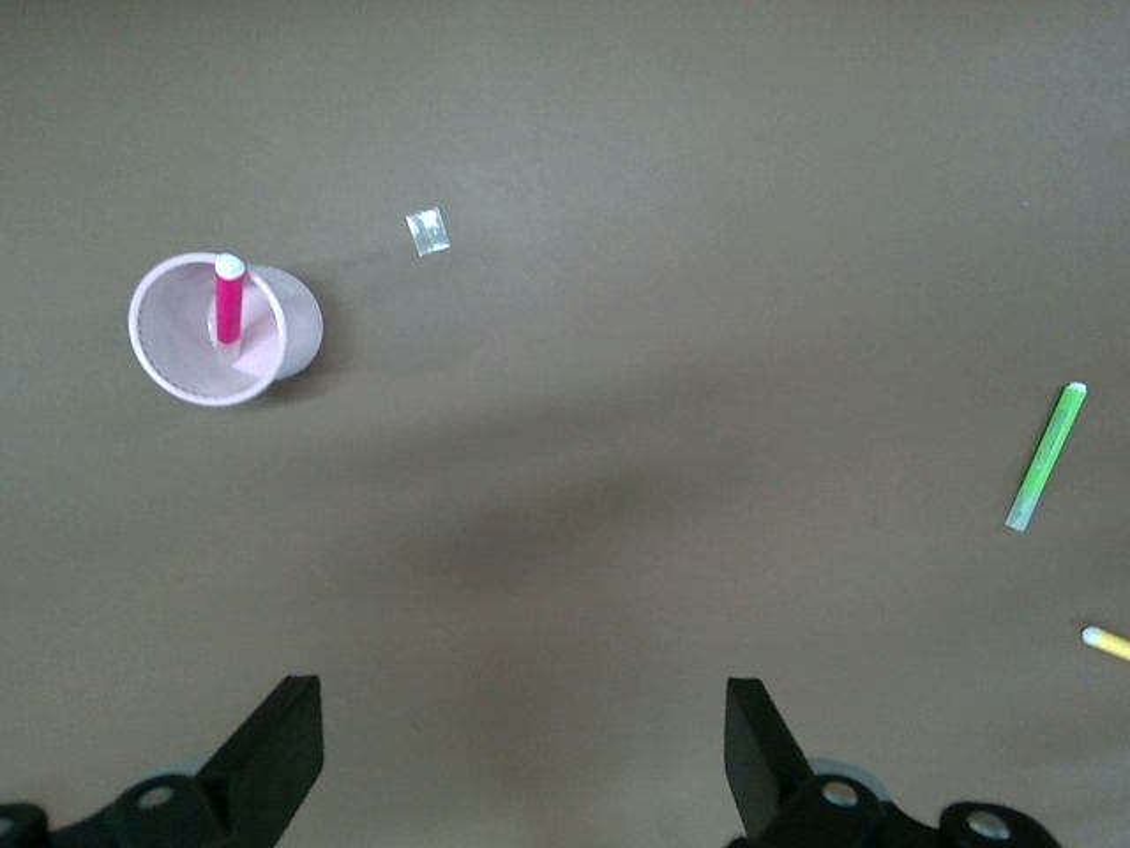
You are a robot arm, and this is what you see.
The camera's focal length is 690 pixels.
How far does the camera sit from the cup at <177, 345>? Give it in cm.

I'd say 44.3 cm.

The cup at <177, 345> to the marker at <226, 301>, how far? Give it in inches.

roughly 2.5 in

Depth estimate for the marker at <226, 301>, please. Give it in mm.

I'd say 409 mm.

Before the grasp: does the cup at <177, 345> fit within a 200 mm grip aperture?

Yes.

